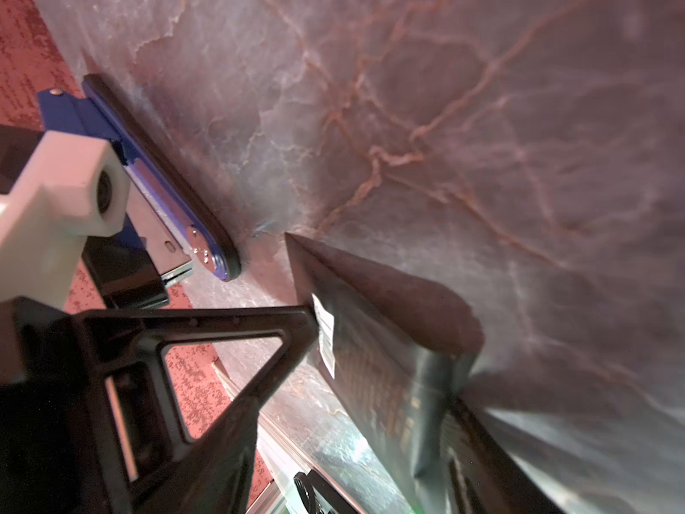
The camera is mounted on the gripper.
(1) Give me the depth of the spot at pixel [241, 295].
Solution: roughly 19.6 cm
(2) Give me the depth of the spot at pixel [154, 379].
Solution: roughly 10.4 cm
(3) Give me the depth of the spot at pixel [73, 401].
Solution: roughly 8.6 cm
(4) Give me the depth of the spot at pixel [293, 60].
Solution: roughly 7.6 cm
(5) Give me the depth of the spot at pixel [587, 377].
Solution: roughly 6.2 cm
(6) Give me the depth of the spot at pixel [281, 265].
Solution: roughly 13.6 cm
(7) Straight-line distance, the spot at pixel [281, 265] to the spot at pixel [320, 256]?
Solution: roughly 3.3 cm
